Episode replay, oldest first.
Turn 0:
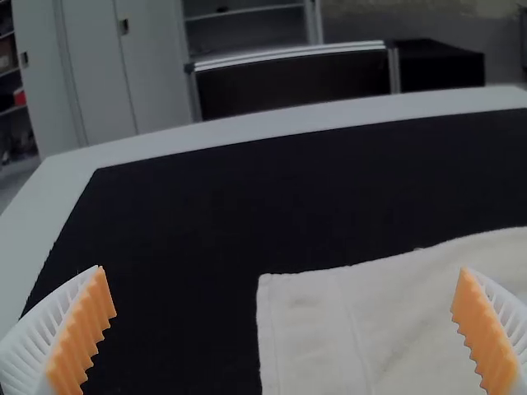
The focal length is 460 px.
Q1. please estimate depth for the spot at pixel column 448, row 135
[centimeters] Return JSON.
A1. {"estimate_cm": 79.6}

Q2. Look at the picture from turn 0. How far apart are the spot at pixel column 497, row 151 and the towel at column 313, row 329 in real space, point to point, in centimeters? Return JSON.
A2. {"estimate_cm": 51.0}

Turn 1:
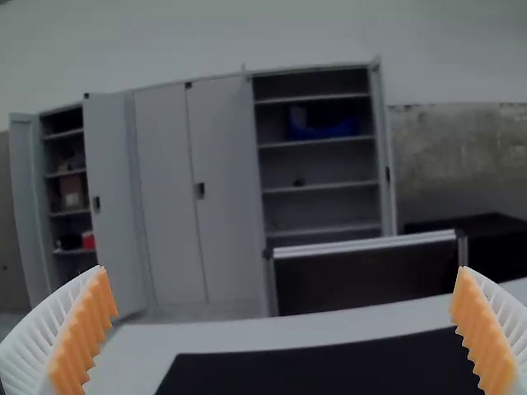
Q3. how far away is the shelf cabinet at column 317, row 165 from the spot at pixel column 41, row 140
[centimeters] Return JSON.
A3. {"estimate_cm": 250.7}

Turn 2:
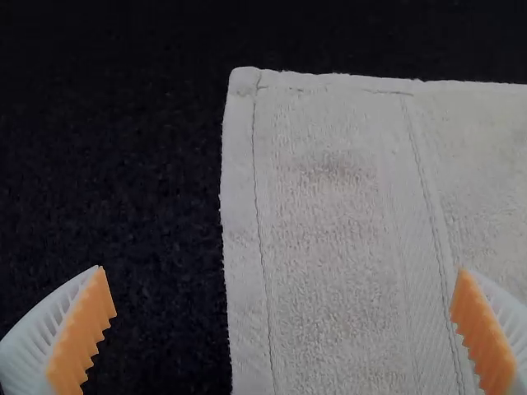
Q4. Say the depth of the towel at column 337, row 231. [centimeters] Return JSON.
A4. {"estimate_cm": 17.3}

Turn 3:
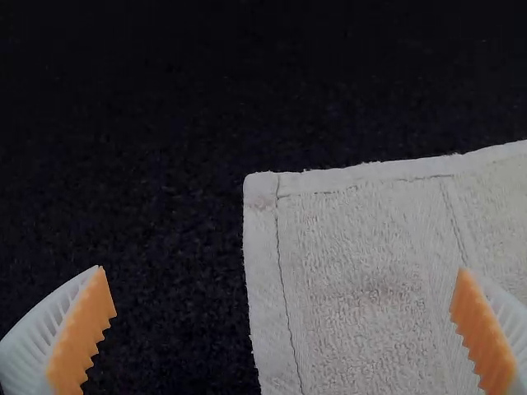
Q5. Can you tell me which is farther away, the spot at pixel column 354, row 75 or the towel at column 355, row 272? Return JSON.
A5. {"estimate": "spot at pixel column 354, row 75"}

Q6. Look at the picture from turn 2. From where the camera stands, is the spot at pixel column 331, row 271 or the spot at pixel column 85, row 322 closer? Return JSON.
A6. {"estimate": "spot at pixel column 85, row 322"}

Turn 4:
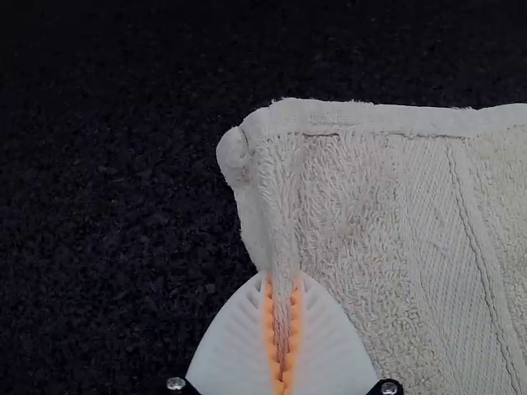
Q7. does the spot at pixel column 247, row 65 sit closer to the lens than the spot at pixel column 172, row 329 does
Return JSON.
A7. {"estimate": false}

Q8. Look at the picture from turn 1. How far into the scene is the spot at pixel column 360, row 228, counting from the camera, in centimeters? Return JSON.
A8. {"estimate_cm": 377.2}

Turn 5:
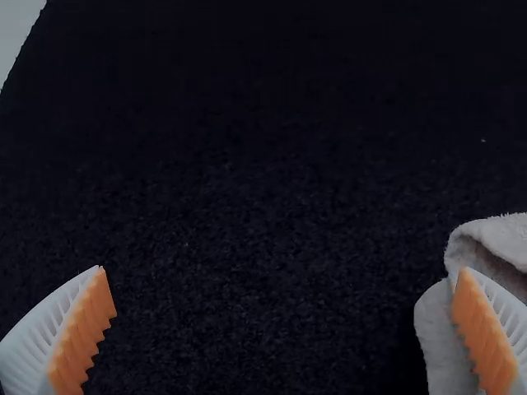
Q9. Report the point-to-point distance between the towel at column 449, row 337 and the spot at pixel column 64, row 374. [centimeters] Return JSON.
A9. {"estimate_cm": 12.5}

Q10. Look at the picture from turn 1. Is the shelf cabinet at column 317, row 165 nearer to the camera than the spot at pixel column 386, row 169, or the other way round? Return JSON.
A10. {"estimate": "spot at pixel column 386, row 169"}

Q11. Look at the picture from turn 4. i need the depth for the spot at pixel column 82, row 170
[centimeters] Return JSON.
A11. {"estimate_cm": 12.5}

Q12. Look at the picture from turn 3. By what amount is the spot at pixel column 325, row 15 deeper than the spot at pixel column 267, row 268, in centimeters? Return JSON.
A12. {"estimate_cm": 6.5}

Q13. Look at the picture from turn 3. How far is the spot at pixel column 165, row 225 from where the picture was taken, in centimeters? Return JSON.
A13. {"estimate_cm": 16.9}

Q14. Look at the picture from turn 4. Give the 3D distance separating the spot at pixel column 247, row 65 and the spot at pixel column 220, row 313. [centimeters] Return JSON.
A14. {"estimate_cm": 8.0}

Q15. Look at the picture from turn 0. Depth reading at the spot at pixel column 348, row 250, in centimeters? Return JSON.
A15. {"estimate_cm": 49.7}

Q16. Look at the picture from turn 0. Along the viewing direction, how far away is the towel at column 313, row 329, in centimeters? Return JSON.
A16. {"estimate_cm": 38.9}

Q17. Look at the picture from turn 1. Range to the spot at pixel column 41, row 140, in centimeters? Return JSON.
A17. {"estimate_cm": 349.9}

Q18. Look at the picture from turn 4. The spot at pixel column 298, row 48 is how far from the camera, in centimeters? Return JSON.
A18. {"estimate_cm": 14.6}

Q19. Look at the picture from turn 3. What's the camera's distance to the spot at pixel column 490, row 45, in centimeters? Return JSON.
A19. {"estimate_cm": 22.3}

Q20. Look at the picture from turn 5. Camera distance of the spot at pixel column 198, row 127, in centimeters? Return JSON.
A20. {"estimate_cm": 24.0}

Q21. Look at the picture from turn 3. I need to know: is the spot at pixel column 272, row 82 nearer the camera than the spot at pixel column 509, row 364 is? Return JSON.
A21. {"estimate": false}

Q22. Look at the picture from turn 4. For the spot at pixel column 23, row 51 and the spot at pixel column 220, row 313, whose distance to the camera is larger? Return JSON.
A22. {"estimate": "spot at pixel column 23, row 51"}

